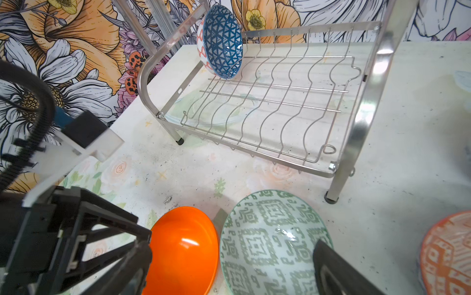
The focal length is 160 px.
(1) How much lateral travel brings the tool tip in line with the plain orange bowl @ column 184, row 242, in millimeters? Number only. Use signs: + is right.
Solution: -68
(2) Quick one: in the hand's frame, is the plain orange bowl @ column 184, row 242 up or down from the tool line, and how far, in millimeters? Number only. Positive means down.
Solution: 131
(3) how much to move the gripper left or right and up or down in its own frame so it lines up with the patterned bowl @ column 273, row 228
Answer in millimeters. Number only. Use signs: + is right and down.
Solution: 62, 99
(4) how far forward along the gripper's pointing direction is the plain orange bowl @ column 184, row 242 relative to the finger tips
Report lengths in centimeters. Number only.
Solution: 10.6
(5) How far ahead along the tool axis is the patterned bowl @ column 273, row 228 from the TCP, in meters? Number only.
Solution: 0.099
